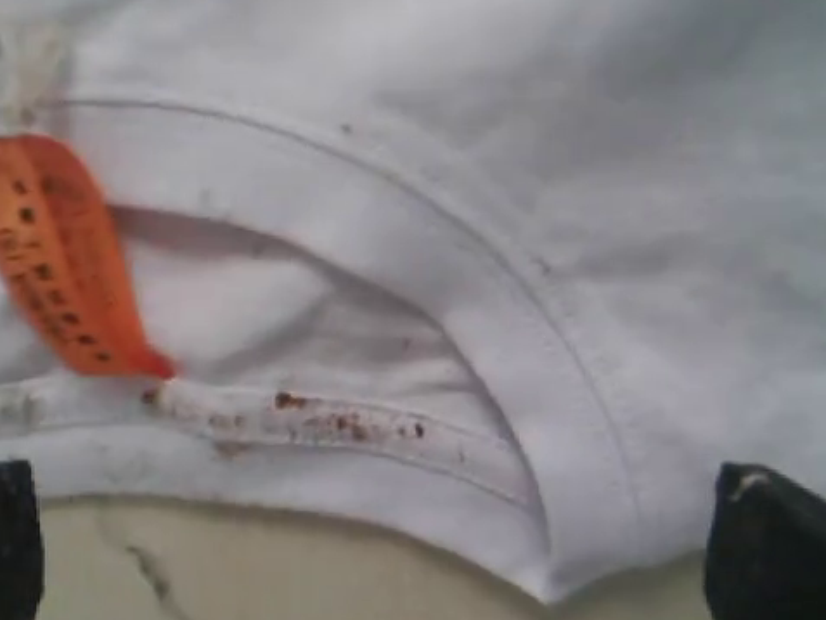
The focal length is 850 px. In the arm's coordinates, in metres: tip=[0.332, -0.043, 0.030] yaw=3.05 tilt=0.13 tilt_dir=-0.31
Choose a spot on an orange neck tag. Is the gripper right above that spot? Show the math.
Orange neck tag: at (56, 258)
Going straight down, the gripper lands at: (408, 399)
Gap right in the picture ≈ -0.058 m
Gap up in the picture ≈ 0.029 m
Picture right, in the arm's axes = (cos(yaw), sin(yaw)) = (cos(3.05), sin(3.05)) = (-0.996, 0.091)
Picture up, in the arm's axes = (-sin(yaw), cos(yaw)) = (-0.091, -0.996)
Move = gap right × picture right + gap up × picture up = -0.058 × (-0.996, 0.091) + 0.029 × (-0.091, -0.996) = (0.055, -0.034) m
Target = tip + move = (0.332, -0.043) + (0.055, -0.034) = (0.387, -0.077) m
Length of the move = √(0.055² + (-0.034)²) = 0.065 m
Lined up (within 0.02 m)? 0.065 ≥ 0.02, so no
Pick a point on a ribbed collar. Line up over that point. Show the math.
Ribbed collar: at (393, 248)
Going straight down, the gripper lands at: (408, 399)
Gap right in the picture ≈ -0.003 m
Gap up in the picture ≈ 0.029 m
Picture right, in the arm's axes = (cos(yaw), sin(yaw)) = (cos(3.05), sin(3.05)) = (-0.996, 0.091)
Picture up, in the arm's axes = (-sin(yaw), cos(yaw)) = (-0.091, -0.996)
Move = gap right × picture right + gap up × picture up = -0.003 × (-0.996, 0.091) + 0.029 × (-0.091, -0.996) = (0.000, -0.029) m
Target = tip + move = (0.332, -0.043) + (0.000, -0.029) = (0.332, -0.072) m
Length of the move = √(0.000² + (-0.029)²) = 0.029 m
Lined up before the move (within 0.02 m)? 0.029 ≥ 0.02, so no
